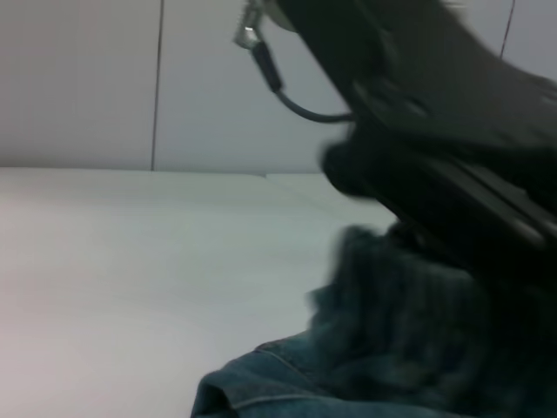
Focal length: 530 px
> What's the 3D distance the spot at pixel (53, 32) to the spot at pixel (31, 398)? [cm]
58.3 cm.
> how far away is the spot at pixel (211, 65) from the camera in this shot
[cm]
86.5 cm.
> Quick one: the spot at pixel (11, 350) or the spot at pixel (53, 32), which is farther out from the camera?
The spot at pixel (53, 32).
